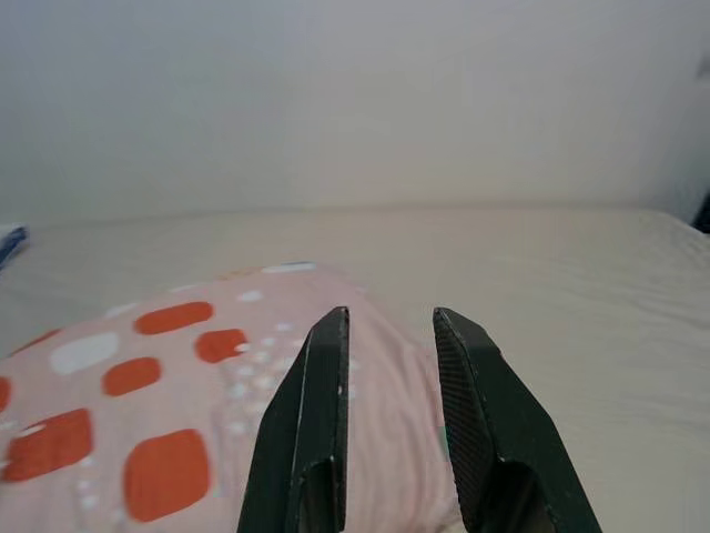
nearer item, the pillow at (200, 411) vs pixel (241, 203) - the pillow at (200, 411)
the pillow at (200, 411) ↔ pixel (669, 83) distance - 103.8 cm
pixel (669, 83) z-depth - 89.3 cm
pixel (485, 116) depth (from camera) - 88.9 cm
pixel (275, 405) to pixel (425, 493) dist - 31.1 cm
